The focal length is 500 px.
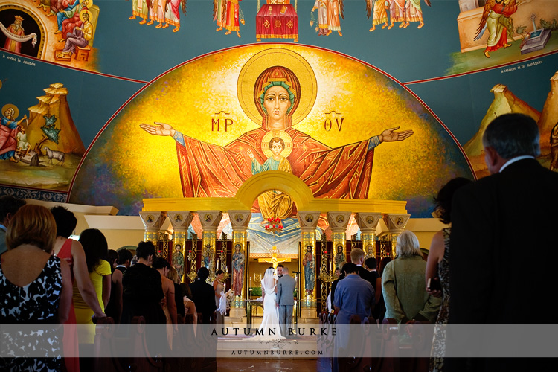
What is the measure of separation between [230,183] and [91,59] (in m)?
7.15

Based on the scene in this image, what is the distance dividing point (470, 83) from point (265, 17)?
27.5ft

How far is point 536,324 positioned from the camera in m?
2.03

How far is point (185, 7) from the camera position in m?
19.5

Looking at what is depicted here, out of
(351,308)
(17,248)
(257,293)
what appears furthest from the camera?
(257,293)

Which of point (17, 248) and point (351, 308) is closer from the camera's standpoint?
point (17, 248)

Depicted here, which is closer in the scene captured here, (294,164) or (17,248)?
(17,248)

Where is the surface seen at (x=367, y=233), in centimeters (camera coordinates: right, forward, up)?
(273, 1550, -149)

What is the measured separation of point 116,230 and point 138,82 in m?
5.93

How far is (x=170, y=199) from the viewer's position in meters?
15.8

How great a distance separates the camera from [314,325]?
13641 millimetres

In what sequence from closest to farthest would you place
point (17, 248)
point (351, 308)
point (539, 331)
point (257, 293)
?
point (539, 331)
point (17, 248)
point (351, 308)
point (257, 293)

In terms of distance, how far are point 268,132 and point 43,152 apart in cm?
864

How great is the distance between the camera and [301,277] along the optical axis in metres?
14.9

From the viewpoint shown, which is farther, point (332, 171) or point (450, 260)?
point (332, 171)

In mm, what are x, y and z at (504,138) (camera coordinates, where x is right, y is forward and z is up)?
(1043, 2316, 219)

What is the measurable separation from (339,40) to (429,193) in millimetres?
7086

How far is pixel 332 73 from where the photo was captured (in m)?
20.5

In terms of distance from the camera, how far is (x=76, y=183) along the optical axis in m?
18.6

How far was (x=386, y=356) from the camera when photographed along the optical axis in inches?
182

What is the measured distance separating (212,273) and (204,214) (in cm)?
185

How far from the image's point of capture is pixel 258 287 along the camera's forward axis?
18.0 meters

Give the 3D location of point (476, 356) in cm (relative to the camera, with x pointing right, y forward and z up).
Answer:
(83, 211, -72)
